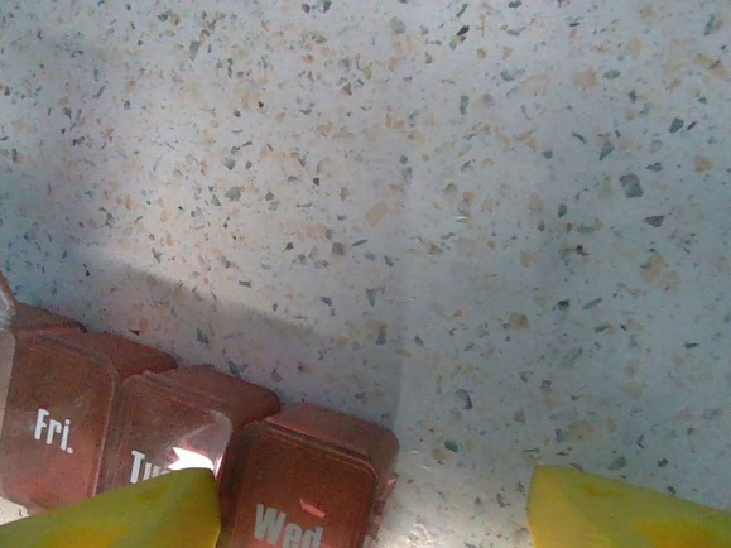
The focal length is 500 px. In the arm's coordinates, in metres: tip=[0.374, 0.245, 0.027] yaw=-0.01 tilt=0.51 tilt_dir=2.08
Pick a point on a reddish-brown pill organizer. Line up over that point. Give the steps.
Reddish-brown pill organizer: pixel (307, 480)
Spot straight below the gripper: (371, 491)
Error right in the image ≈ -0.010 m
Error up in the image ≈ 0.004 m
Image right, in the arm's axes = (cos(yaw), sin(yaw)) = (cos(-0.01), sin(-0.01)) = (1.000, -0.010)
Image up, in the arm's axes = (-sin(yaw), cos(yaw)) = (0.010, 1.000)
Move = error right * image right + error up * image up = -0.010 * (1.000, -0.010) + 0.004 * (0.010, 1.000) = (-0.010, 0.004) m
Target = tip + move = (0.374, 0.245) + (-0.010, 0.004) = (0.364, 0.249) m
Length of the move = sqrt((-0.010)^2 + 0.004^2) = 0.011 m
Lined up before the move (within 0.02 m)? 0.011 < 0.02, so yes
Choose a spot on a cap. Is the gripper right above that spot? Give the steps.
Cap: pixel (66, 375)
Spot straight below the gripper: (371, 491)
Error right in the image ≈ -0.064 m
Error up in the image ≈ 0.020 m
Image right, in the arm's axes = (cos(yaw), sin(yaw)) = (cos(-0.01), sin(-0.01)) = (1.000, -0.010)
Image up, in the arm's axes = (-sin(yaw), cos(yaw)) = (0.010, 1.000)
Move = error right * image right + error up * image up = -0.064 * (1.000, -0.010) + 0.020 * (0.010, 1.000) = (-0.064, 0.021) m
Target = tip + move = (0.374, 0.245) + (-0.064, 0.021) = (0.310, 0.266) m
Length of the move = sqrt((-0.064)^2 + 0.021^2) = 0.067 m
Lined up (within 0.02 m)? 0.067 >= 0.02, so no
